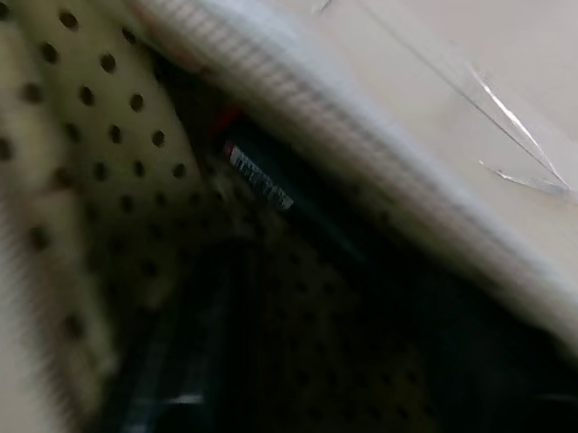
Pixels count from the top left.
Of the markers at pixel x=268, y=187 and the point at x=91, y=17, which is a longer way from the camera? the markers at pixel x=268, y=187
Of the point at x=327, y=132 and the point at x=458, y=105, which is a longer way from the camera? the point at x=458, y=105
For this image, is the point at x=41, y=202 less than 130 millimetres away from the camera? yep
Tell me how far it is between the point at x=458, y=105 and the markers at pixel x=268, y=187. about 168 millimetres
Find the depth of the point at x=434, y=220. about 60 millimetres
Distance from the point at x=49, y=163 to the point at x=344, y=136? about 41 millimetres
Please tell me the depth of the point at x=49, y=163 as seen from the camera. about 65 millimetres
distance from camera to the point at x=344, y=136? about 60 millimetres
